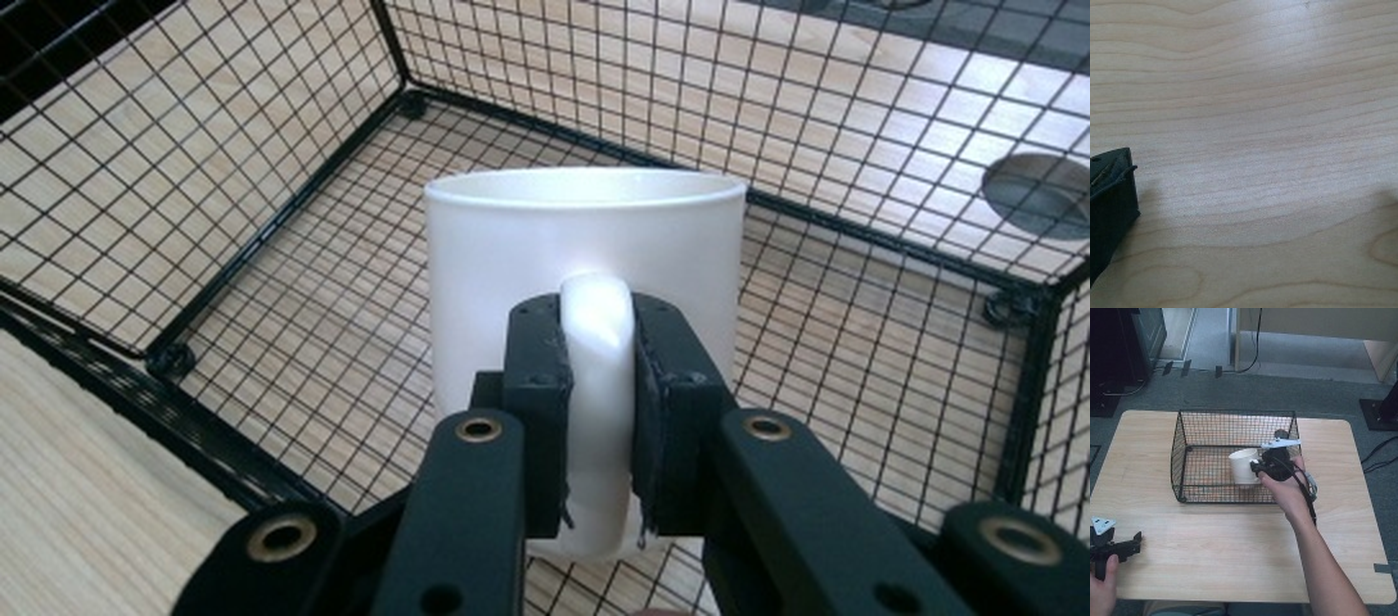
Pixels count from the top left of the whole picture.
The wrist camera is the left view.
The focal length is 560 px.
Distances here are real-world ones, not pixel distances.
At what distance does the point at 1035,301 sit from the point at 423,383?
24.0cm

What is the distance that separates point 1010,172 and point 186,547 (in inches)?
14.75

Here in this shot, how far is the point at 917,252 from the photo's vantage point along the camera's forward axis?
22.6cm

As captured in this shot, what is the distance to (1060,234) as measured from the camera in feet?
0.739

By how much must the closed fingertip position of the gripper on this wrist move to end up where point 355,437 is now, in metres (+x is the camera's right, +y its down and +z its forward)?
(-0.084, 0.045, 0.110)

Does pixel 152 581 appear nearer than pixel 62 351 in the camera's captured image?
No

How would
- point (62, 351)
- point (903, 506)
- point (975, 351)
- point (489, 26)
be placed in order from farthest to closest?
1. point (489, 26)
2. point (975, 351)
3. point (903, 506)
4. point (62, 351)

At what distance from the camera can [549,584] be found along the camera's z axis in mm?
186

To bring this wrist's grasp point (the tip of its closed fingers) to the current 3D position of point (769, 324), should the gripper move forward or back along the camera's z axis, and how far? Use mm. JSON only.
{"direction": "forward", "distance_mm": 112}

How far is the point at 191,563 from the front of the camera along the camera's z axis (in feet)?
0.673

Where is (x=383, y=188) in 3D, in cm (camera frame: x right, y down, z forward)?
(-8.3, -6.2, 29.0)

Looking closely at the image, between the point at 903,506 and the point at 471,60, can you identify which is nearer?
the point at 903,506

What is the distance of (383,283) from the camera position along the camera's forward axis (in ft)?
0.852

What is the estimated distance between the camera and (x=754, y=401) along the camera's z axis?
209mm

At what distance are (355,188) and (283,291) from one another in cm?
6.6

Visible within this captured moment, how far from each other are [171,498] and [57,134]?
0.278 metres

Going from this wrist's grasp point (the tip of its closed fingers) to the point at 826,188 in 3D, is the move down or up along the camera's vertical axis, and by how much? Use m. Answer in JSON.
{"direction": "up", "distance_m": 0.061}

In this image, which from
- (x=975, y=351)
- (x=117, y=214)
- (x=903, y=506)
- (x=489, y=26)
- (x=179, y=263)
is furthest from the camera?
(x=489, y=26)

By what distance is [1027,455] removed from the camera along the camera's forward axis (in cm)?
18.5

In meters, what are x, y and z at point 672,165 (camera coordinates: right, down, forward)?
(0.062, -0.069, 0.270)

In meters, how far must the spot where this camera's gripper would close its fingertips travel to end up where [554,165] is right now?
0.188

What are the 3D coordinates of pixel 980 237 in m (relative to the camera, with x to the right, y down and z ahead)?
(0.181, -0.029, 0.229)

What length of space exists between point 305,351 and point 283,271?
0.049m

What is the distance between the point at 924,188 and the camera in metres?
0.246

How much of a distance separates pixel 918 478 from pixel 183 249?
1.116 feet

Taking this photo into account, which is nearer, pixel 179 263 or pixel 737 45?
pixel 179 263

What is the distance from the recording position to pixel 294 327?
9.96 inches
